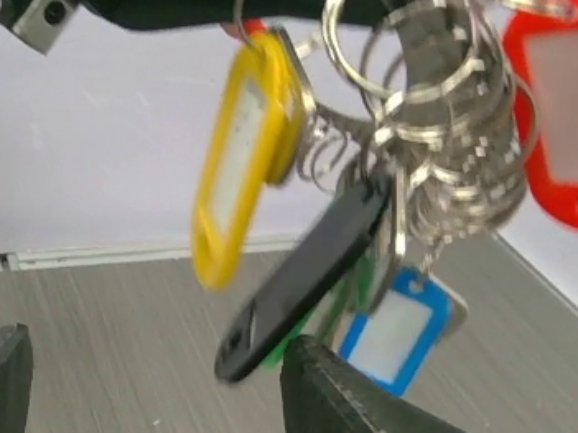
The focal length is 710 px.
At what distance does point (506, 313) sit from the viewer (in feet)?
2.803

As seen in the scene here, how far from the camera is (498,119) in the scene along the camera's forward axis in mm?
127

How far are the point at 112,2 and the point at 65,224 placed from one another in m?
0.673

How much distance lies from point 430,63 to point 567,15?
0.020 m

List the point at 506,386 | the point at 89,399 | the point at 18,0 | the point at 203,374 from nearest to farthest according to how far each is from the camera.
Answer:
the point at 18,0 < the point at 89,399 < the point at 203,374 < the point at 506,386

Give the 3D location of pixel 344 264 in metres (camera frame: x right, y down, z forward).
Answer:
(0.009, 0.008, 0.128)

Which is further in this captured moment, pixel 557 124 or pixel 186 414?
pixel 186 414

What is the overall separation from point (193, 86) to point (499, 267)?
446 millimetres

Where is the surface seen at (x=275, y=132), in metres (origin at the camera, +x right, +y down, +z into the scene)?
(-0.003, -0.013, 0.116)

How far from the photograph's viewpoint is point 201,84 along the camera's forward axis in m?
0.773

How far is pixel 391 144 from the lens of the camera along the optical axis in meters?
0.124

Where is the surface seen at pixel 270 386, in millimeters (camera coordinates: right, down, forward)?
(-18, 157, 659)

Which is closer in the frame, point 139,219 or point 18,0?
point 18,0

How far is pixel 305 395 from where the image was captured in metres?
0.122

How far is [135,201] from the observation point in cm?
82.0

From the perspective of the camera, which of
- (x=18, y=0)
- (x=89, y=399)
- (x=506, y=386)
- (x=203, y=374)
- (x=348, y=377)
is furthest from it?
(x=506, y=386)

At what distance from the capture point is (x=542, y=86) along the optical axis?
0.418 ft

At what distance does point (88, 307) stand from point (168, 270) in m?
0.109

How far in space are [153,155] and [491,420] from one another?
440mm

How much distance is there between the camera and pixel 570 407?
0.744m

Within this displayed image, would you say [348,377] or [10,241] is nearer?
[348,377]

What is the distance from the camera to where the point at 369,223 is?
0.126 m

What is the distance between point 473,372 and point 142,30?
657 millimetres
